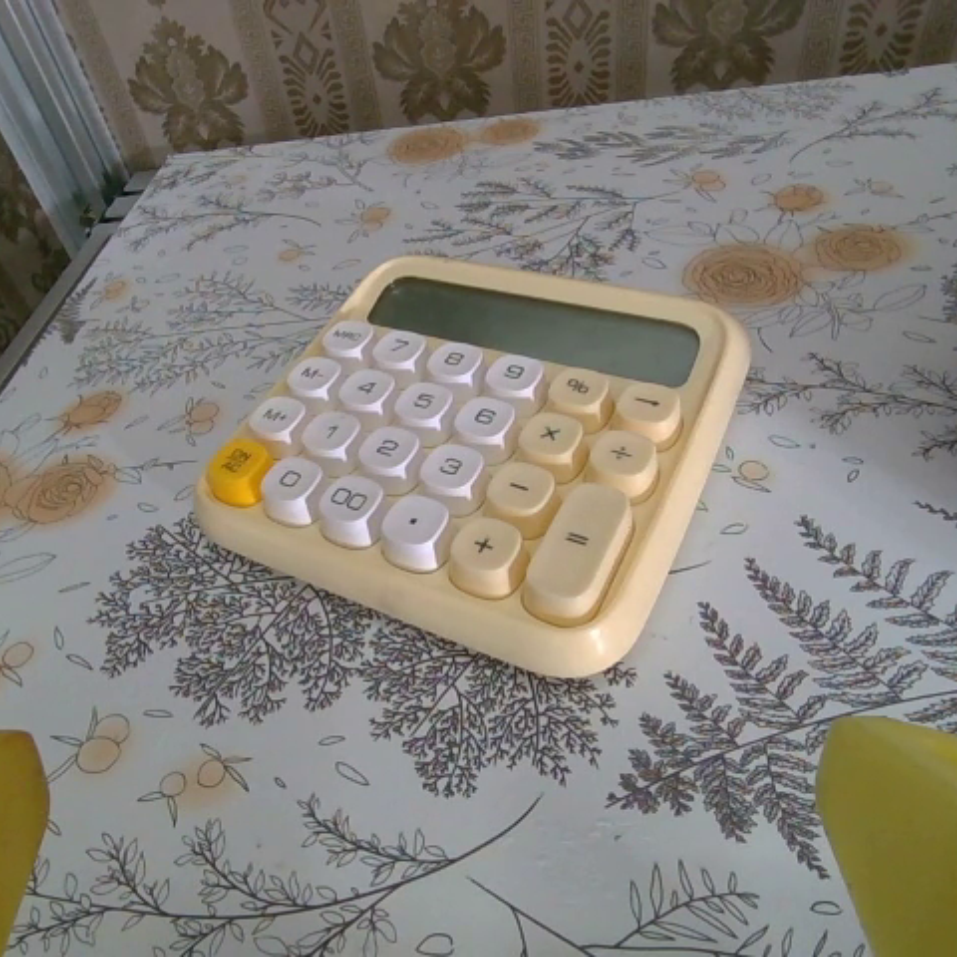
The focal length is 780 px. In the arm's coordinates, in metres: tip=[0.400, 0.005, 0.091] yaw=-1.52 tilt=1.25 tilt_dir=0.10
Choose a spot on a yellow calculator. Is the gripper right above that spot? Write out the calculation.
Yellow calculator: at (477, 459)
Spot straight below the gripper: (491, 941)
Gap right in the image ~ 0.006 m
Gap up in the image ~ 0.100 m
Image right, in the arm's axes = (cos(yaw), sin(yaw)) = (cos(-1.52), sin(-1.52)) = (0.051, -0.999)
Image up, in the arm's axes = (-sin(yaw), cos(yaw)) = (0.999, 0.051)
Move = gap right * image right + gap up * image up = 0.006 * (0.051, -0.999) + 0.100 * (0.999, 0.051) = (0.100, -0.001) m
Target = tip + move = (0.400, 0.005) + (0.100, -0.001) = (0.500, 0.004) m
Distance to move = sqrt(0.100**2 + (-0.001)**2) = 0.100 m
Lined up (within 0.02 m)? 0.100 >= 0.02, so no
